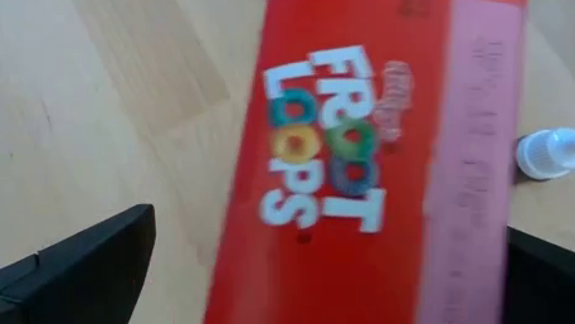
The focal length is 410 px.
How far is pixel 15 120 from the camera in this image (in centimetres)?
18.9

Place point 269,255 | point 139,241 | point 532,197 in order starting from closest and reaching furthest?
point 269,255
point 139,241
point 532,197

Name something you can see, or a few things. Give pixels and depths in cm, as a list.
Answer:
- red carton [364,162]: 6.1 cm

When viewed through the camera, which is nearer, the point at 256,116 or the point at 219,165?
the point at 256,116

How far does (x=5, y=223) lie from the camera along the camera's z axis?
181 mm

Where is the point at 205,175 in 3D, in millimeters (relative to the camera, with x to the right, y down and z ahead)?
(-38, 6, 185)

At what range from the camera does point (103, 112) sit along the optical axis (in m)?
0.190

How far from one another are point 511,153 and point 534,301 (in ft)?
0.111

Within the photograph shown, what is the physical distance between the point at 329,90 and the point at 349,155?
1.1 centimetres

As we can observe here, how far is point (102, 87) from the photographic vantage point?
0.192m

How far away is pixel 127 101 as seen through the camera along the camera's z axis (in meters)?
0.190

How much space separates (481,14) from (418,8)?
0.033 ft

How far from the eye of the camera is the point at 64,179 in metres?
0.184

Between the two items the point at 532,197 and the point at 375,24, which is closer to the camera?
the point at 375,24

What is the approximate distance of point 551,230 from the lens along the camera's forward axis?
0.594 ft

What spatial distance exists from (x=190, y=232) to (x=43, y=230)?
69mm

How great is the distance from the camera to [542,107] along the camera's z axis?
19.0 centimetres

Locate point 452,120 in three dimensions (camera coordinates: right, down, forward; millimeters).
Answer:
(25, -6, 63)
